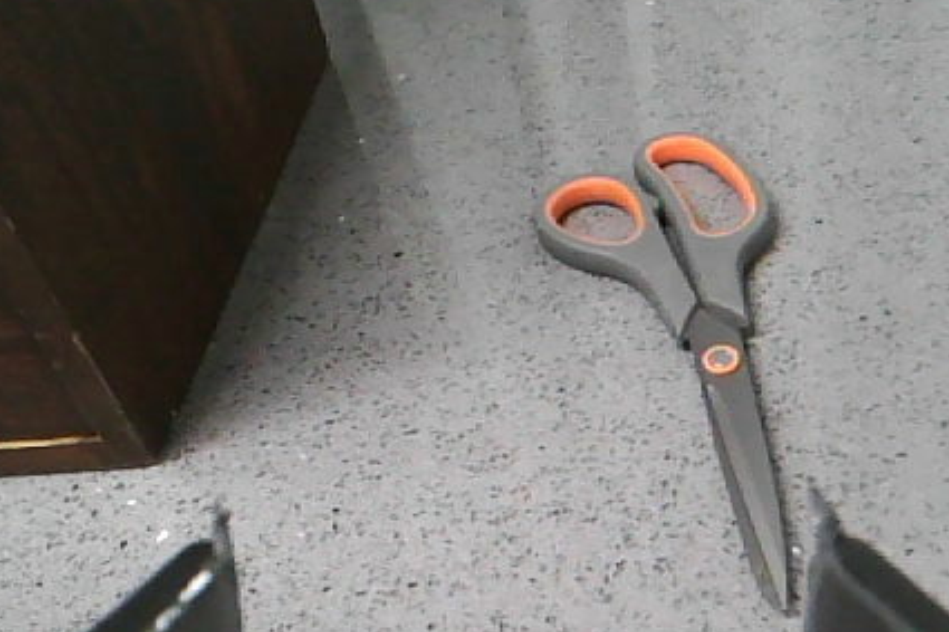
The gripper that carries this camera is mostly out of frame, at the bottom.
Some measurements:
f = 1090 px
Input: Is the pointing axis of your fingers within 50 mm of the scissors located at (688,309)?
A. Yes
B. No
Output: B
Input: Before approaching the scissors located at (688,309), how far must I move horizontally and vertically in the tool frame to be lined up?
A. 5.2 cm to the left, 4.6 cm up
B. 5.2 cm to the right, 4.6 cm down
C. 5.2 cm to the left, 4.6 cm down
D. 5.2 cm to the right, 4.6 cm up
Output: B
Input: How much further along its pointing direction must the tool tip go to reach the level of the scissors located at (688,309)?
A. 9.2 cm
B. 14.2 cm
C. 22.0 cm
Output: C
